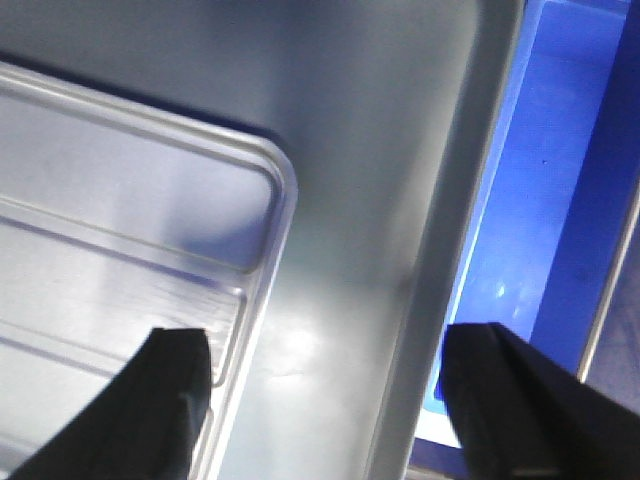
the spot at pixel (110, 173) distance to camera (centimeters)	17.1
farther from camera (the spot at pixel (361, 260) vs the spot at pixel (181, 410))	spot at pixel (361, 260)
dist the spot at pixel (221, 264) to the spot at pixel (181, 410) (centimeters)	8.3
